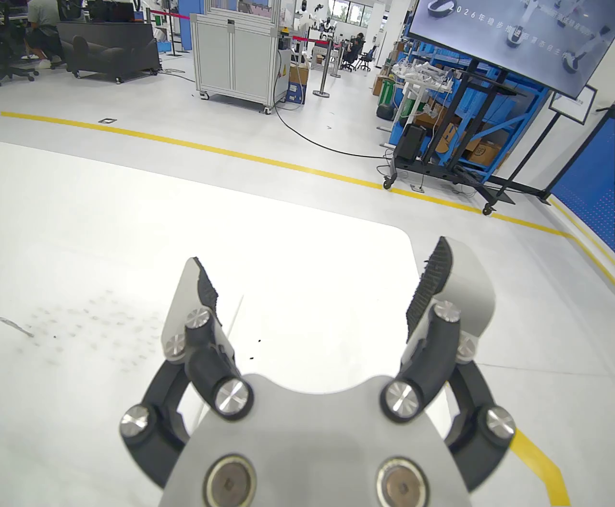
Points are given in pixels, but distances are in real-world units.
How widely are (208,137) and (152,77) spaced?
2240 millimetres

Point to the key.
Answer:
(17, 327)

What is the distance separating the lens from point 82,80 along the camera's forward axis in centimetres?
271.0

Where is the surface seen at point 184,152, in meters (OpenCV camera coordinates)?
(-1.019, -0.714, 1.816)

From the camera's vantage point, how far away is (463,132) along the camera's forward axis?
7.335ft

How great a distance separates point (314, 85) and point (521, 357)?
479.5 centimetres

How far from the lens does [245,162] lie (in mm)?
1873

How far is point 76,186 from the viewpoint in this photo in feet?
1.218

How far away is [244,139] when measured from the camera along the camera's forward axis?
7.143 ft

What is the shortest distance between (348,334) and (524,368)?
128.8cm

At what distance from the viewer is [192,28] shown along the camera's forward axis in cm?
228.8

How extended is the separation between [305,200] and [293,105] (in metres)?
2.223

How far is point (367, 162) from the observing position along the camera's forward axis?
229.3 cm

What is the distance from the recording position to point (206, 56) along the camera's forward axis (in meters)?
2.463

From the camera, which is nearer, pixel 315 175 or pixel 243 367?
pixel 243 367

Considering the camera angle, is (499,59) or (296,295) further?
(499,59)

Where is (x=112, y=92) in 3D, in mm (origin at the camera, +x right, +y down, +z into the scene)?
(-2364, -1766, 2513)

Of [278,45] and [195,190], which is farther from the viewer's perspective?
[278,45]
